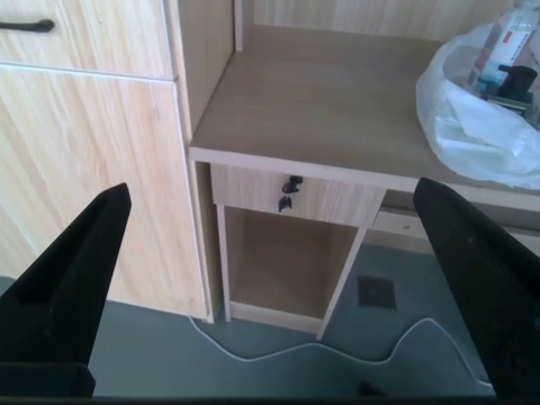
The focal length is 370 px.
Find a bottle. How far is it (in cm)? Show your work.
Pixel: (504, 50)
Edge pixels: (490, 35), (527, 54)
Span in the image = sqrt((527 - 490)^2 + (54 - 35)^2) = 42 px
Real span: about 5.5 cm
Depth = focal length * real span / span in the image = 370 * 5.5 / 42 = 48.5 cm
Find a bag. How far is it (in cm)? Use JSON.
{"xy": [485, 141], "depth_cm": 43.6}
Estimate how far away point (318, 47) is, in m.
0.697
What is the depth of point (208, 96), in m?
0.584
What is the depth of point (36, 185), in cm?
64.9
